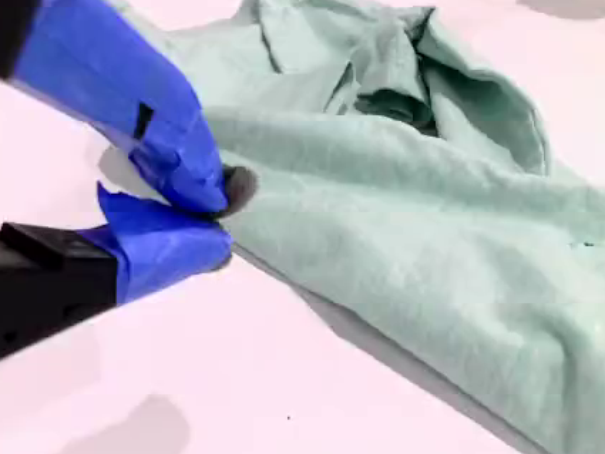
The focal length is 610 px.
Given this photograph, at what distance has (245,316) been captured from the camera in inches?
6.86

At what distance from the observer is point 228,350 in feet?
0.537

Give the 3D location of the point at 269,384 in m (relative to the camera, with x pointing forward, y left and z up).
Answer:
(0.155, 0.008, -0.045)

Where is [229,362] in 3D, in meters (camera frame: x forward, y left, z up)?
(0.161, 0.019, -0.040)

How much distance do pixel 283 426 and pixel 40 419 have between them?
0.059m

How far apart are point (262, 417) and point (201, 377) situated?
0.021 metres

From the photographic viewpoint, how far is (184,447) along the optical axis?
0.140 m

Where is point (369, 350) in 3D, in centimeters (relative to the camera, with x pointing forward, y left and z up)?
(16.5, -1.8, -3.7)

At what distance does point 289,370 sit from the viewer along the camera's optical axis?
15.9 cm

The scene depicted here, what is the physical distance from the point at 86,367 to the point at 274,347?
0.050m

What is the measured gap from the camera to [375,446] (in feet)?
0.464

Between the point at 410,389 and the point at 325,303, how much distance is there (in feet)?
0.122

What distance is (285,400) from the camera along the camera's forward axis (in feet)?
0.496

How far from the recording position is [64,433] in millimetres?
143

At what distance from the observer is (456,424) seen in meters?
0.147

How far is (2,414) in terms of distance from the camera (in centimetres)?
14.7
